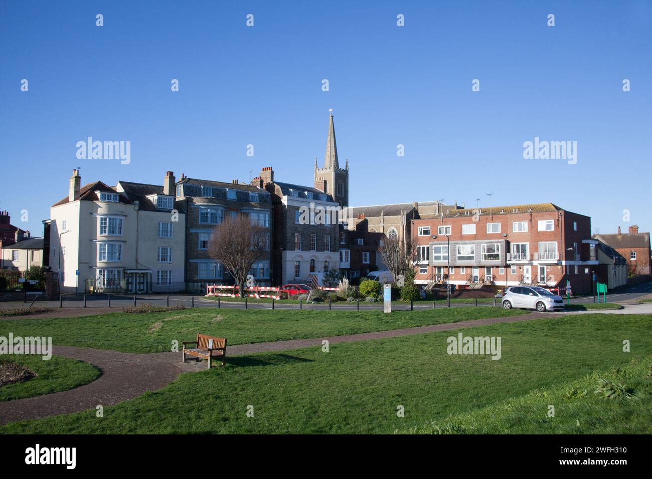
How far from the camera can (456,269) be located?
2170 inches

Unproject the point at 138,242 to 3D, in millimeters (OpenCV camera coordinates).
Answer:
(-17986, 312, 46812)

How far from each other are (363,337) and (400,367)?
5.51m

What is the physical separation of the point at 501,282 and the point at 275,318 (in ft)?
111

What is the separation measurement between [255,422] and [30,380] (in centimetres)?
648

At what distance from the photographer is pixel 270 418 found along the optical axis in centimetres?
902

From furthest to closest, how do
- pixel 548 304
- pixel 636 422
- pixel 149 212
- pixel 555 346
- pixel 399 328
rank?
pixel 149 212 > pixel 548 304 > pixel 399 328 > pixel 555 346 > pixel 636 422

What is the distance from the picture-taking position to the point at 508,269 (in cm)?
5122

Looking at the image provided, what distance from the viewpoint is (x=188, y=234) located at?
164ft

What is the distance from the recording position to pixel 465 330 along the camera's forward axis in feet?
65.2

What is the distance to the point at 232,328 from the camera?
2122 centimetres

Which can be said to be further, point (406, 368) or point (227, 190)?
point (227, 190)

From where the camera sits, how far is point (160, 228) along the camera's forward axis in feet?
158

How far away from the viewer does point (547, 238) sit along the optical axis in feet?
158

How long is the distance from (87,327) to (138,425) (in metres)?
15.3

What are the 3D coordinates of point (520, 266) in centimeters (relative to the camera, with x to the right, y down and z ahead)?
(2005, 281, 5031)

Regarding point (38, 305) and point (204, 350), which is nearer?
point (204, 350)

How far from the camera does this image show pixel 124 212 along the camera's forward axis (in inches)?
1795

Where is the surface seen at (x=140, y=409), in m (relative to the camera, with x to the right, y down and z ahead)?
(-3.55, 3.24, 9.34)

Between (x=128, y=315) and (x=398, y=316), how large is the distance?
14.2 m

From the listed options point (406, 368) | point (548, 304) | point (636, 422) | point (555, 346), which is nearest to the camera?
point (636, 422)

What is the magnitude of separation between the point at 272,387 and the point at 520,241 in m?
44.5

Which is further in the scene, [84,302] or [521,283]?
[521,283]
